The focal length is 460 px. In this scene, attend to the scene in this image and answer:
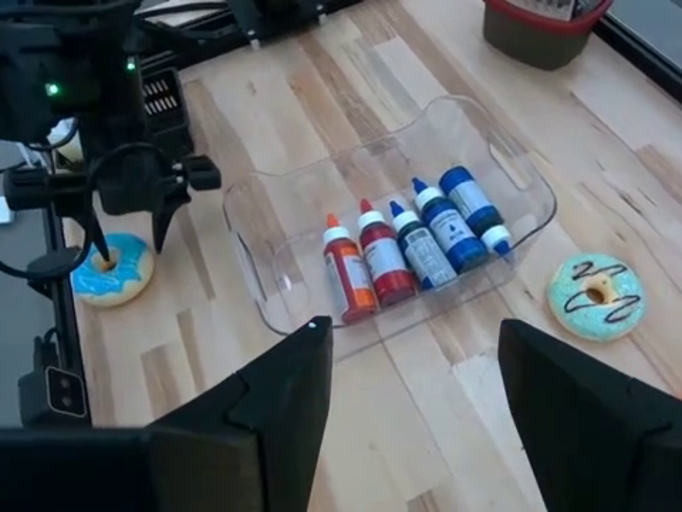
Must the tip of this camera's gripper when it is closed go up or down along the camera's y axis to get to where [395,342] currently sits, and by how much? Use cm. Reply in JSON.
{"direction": "down", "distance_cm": 6.3}

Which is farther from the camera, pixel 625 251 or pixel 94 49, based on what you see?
pixel 625 251

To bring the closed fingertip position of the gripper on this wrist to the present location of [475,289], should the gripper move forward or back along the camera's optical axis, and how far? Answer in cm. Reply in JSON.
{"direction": "forward", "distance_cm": 31.5}

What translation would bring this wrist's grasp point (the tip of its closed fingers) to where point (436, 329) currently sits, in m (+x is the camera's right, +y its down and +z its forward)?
(0.074, 0.051, 0.329)

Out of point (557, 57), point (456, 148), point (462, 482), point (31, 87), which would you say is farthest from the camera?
point (557, 57)

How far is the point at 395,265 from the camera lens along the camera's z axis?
1.419 feet

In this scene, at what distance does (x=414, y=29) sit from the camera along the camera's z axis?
2.173 ft

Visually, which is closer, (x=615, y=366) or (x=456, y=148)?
(x=615, y=366)

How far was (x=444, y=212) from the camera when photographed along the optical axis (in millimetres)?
454

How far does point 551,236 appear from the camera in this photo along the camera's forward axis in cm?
46.5

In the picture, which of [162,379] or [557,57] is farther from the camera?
[557,57]

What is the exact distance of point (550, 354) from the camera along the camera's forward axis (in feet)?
0.261

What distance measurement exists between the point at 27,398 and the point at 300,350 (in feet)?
1.394

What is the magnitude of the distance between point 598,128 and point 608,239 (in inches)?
6.13

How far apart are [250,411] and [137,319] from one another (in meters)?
0.475

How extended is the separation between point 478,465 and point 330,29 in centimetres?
61.7

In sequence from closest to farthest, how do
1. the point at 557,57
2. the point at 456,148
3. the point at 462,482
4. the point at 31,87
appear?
1. the point at 31,87
2. the point at 462,482
3. the point at 456,148
4. the point at 557,57

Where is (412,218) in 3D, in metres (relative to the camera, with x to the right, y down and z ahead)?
(0.073, -0.038, 0.461)

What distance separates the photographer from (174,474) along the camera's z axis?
41 mm

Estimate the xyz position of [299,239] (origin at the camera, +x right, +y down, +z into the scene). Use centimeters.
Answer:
(-4.5, -1.8, 51.2)

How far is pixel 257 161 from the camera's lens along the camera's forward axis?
579 mm

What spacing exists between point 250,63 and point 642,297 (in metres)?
0.584

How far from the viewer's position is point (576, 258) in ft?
1.372

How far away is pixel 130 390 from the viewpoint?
45.6cm

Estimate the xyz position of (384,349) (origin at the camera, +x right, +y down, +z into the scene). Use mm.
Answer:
(42, 89, 436)

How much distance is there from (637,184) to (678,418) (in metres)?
0.519

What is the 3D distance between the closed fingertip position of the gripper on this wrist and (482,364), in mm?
335
